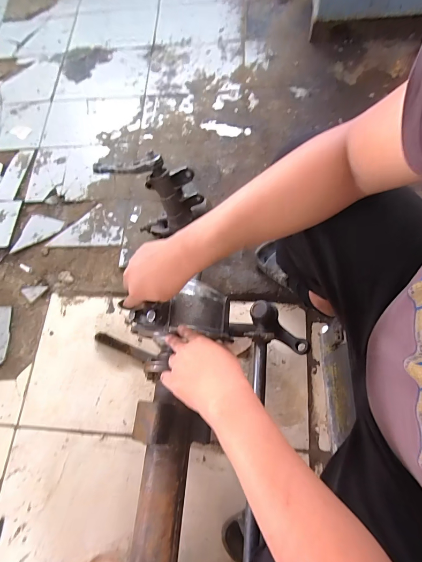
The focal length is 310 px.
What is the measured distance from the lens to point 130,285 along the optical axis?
17.41 inches

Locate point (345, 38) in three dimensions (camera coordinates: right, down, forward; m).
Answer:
(0.476, -0.850, 1.173)

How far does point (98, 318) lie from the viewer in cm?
91.5

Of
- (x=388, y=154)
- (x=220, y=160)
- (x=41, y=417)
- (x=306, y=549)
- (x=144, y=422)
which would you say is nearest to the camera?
(x=306, y=549)

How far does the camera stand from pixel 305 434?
750 millimetres

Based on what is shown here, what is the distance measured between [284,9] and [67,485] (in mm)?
1802

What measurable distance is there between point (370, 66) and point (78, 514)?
5.389 feet

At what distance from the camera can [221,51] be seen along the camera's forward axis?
128.3 centimetres

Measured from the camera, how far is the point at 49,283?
0.967m

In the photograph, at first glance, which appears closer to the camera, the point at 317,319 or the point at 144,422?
the point at 144,422

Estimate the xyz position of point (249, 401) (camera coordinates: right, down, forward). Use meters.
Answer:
(0.043, 0.136, 0.333)

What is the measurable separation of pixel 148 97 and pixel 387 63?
0.854 metres

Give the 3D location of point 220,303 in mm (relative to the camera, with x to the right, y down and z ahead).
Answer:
(18, 46, 569)

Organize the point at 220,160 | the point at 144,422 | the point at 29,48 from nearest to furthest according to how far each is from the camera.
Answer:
the point at 144,422 → the point at 220,160 → the point at 29,48

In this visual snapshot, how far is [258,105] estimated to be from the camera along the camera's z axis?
118.4 centimetres

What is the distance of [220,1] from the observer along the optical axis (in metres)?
1.315

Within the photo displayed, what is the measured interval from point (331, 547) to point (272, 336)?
1.009 ft

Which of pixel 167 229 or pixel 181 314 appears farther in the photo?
pixel 167 229

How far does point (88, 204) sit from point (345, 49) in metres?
1.085

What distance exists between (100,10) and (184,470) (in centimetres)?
171.7

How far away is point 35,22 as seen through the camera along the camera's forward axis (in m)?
1.413

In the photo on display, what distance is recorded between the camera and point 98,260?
0.987 metres

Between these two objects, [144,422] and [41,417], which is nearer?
[144,422]
